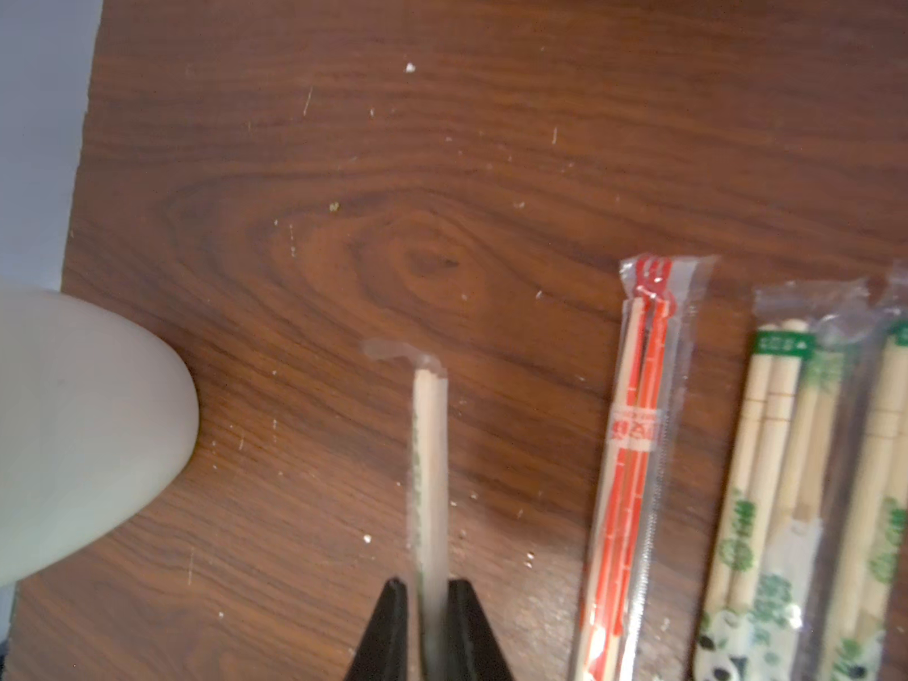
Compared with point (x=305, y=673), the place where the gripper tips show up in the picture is higher.
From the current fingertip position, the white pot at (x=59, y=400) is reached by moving 4.1 inches left, 1.2 inches up and 1.3 inches forward.
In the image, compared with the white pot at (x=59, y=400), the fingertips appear lower.
